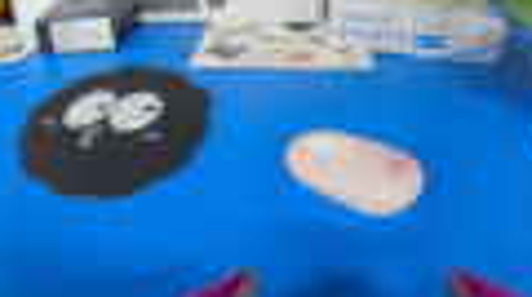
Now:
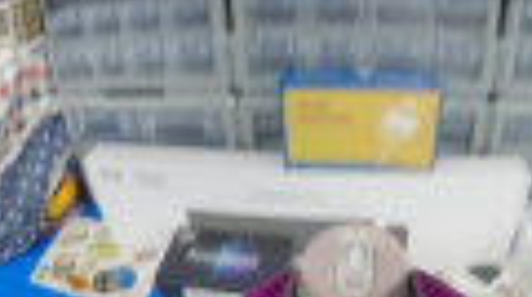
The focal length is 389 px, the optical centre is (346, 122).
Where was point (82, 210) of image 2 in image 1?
[3, 23]
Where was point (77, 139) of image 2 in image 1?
out of view
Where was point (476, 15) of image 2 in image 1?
out of view
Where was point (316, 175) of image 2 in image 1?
out of view
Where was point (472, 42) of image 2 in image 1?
out of view
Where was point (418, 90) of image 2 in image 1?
out of view
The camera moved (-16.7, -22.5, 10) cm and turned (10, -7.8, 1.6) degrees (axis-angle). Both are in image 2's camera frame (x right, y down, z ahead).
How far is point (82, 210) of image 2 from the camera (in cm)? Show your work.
Same point in image 1: (3, 23)
Lens distortion: too large to triangulate
Depth by eye ≈ 52.4 cm
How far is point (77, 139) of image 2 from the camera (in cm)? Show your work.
Same point in image 1: out of view, so can't triangulate
Depth by eye ≈ 47.2 cm
